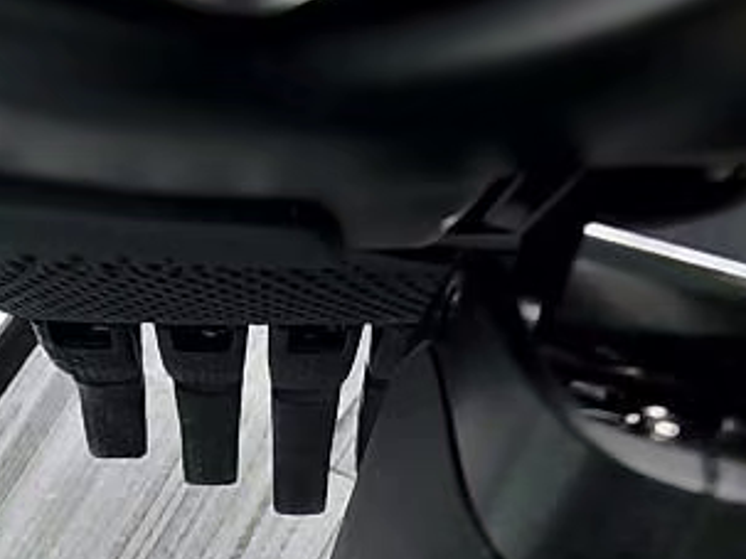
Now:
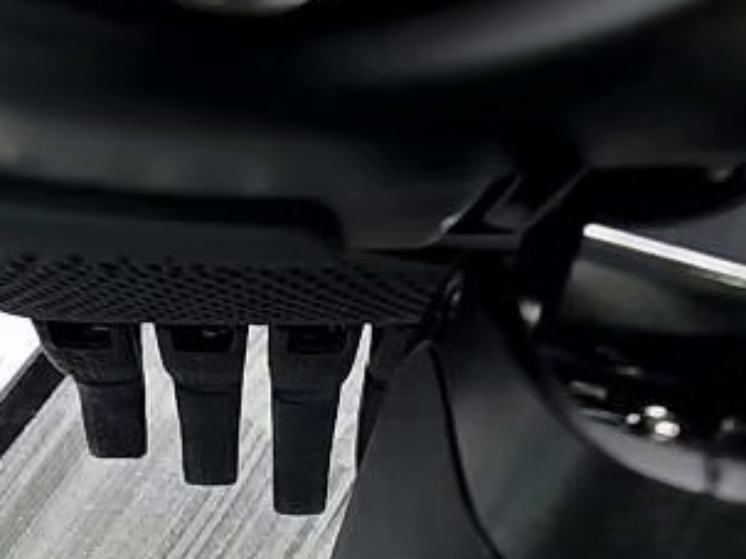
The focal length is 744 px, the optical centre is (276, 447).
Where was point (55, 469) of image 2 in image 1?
[15, 461]
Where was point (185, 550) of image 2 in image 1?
[149, 530]
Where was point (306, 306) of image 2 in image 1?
on the gripper
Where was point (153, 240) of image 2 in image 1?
on the gripper
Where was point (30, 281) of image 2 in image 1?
on the gripper
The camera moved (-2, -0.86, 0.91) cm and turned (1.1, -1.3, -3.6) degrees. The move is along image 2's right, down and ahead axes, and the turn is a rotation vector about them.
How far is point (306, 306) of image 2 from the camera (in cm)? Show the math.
Same point in image 1: it moves with the camera, so can't triangulate
Estimated depth ≈ 7.5 cm
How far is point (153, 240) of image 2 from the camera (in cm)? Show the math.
Same point in image 1: it moves with the camera, so can't triangulate
Estimated depth ≈ 6.3 cm
